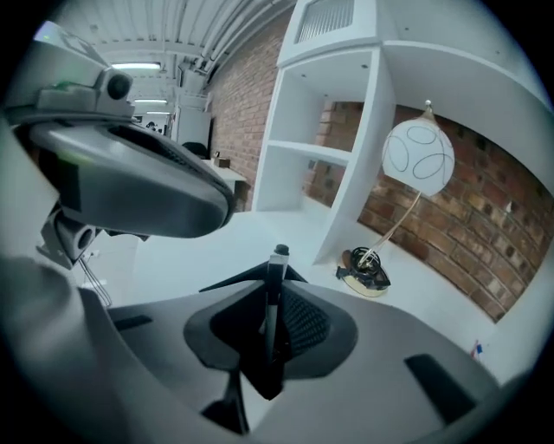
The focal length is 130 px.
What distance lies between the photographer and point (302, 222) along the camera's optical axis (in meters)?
0.481

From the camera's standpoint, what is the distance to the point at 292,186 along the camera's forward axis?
1.705 ft

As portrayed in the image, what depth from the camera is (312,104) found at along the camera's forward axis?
37.4cm

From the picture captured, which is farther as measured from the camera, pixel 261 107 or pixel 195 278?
pixel 261 107

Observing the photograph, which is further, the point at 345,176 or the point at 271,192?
the point at 271,192

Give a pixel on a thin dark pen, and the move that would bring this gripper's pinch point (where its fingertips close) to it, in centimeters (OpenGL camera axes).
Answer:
(273, 298), offset (0.6, -1.8, 0.4)

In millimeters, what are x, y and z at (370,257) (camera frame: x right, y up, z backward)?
(243, -103, -280)

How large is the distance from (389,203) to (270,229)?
1.398ft

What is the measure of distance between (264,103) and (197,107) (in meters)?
2.289

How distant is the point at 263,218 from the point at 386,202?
1.460 feet

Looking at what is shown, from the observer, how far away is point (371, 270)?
10.26 inches

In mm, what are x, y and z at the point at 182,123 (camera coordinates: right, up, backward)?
(-1398, 1400, -1463)

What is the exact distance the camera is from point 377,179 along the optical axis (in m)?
0.392

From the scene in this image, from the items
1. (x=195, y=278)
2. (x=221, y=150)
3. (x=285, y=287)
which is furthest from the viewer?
(x=221, y=150)

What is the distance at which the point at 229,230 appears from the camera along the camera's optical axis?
1.163 ft

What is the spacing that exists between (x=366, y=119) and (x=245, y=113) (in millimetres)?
1253

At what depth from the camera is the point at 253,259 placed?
0.919ft

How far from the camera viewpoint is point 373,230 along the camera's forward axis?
0.425 meters
